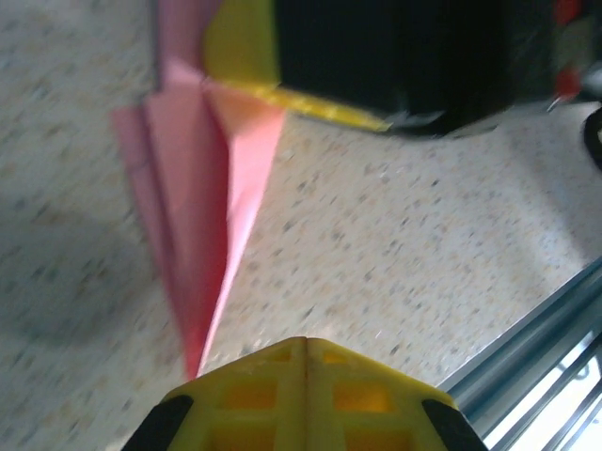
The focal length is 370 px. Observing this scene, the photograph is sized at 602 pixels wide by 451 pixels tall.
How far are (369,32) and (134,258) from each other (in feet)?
0.31

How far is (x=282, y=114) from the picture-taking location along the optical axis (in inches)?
5.62

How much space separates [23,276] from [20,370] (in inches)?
1.02

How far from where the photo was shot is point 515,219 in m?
0.22

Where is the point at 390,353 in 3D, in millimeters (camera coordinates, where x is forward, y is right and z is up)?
(168, 41, -59)

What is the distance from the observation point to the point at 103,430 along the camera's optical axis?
0.11 meters

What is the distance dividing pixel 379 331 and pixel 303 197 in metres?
0.07

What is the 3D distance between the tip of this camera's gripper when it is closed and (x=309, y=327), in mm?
54

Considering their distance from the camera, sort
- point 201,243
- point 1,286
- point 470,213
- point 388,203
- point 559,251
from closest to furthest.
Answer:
point 1,286 < point 201,243 < point 388,203 < point 470,213 < point 559,251

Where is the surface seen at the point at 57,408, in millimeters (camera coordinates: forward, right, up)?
(104, -70, -53)

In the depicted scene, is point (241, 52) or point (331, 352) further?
point (241, 52)

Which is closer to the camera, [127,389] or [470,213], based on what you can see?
[127,389]

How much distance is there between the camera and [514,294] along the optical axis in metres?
0.22

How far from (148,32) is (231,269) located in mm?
85

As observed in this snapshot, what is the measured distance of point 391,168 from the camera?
6.81 inches

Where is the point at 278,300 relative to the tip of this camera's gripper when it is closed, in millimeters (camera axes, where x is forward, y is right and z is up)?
(48, -10, 5)

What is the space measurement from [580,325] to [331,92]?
272 mm

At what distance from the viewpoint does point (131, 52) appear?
11.8 centimetres

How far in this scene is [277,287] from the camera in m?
0.14

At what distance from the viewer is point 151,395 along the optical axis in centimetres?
11.7

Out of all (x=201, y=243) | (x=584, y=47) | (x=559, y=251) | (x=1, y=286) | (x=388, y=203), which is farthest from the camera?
(x=559, y=251)

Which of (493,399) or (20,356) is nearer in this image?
(20,356)

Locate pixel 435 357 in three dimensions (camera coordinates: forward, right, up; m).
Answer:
(0.183, 0.068, -0.066)

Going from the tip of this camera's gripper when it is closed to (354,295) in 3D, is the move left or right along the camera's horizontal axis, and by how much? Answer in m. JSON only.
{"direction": "right", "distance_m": 0.022}

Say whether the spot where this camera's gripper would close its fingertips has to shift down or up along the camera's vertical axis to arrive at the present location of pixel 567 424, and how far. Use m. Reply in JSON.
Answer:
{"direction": "down", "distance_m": 0.098}

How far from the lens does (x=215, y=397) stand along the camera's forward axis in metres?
0.06

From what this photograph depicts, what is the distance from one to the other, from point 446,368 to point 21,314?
181 millimetres
